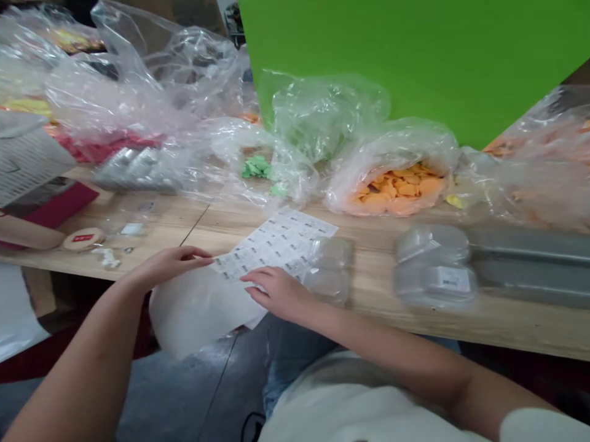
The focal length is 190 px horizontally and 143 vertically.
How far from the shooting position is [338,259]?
1.306ft

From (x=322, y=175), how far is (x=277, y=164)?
0.475ft

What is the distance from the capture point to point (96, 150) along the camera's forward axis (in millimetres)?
640

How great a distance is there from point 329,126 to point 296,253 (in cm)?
37.8

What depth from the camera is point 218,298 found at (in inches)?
13.76

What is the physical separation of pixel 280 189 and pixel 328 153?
0.557ft

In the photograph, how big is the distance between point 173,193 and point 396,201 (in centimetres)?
58.0

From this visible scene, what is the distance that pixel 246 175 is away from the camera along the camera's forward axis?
1.918 ft

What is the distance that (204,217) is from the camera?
0.505 m

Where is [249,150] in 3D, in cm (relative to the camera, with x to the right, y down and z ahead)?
(-14.3, -29.5, 61.4)

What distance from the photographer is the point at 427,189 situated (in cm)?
49.0

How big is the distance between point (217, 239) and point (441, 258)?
45.0cm

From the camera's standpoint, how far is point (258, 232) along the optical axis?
47.1 centimetres

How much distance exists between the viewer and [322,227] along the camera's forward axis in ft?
1.548

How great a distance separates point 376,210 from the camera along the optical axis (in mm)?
493

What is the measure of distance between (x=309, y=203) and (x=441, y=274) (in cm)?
34.0

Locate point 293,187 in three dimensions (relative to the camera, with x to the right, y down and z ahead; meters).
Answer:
(-0.004, -0.111, 0.486)

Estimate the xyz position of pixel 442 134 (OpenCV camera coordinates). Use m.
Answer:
(0.284, -0.221, 0.359)
